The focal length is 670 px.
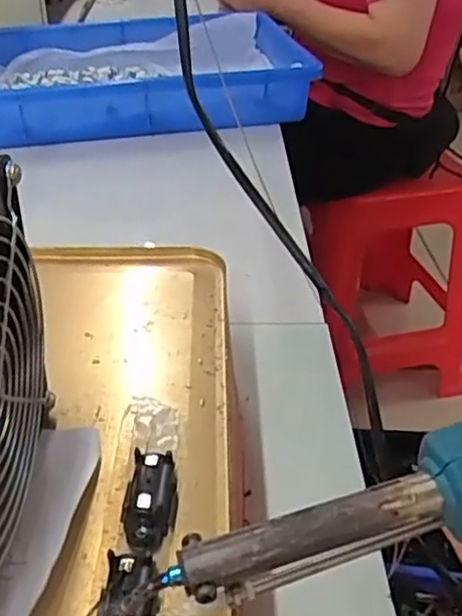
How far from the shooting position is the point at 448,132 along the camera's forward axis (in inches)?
46.13

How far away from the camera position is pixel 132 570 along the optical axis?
0.718ft

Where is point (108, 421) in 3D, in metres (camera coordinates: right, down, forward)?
(-0.052, 0.047, 0.285)

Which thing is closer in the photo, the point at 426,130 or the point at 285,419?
the point at 285,419

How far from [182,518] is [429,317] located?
150.6 cm

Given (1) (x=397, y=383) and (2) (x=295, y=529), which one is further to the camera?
(1) (x=397, y=383)

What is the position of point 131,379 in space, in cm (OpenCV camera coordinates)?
(-4.5, 3.2, 30.4)

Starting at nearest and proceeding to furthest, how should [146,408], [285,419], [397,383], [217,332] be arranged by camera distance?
1. [146,408]
2. [217,332]
3. [285,419]
4. [397,383]

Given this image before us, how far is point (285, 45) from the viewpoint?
0.753 meters

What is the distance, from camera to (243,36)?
2.712 ft

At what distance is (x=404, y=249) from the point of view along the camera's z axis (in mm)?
1607

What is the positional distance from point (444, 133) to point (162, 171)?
2.310 ft

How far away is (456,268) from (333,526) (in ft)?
3.841

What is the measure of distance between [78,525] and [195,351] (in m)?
0.101

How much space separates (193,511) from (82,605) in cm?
4.9

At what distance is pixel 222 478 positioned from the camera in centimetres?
26.3

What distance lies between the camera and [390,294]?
1707 millimetres

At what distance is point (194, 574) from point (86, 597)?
1.94 inches

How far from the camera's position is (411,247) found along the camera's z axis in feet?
5.257

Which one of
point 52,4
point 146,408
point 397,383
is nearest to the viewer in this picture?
point 146,408

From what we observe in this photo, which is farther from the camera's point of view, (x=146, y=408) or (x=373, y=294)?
(x=373, y=294)

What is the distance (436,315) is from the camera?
1.658 metres

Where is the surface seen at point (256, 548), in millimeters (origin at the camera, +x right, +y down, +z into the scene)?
(7, 69, 201)
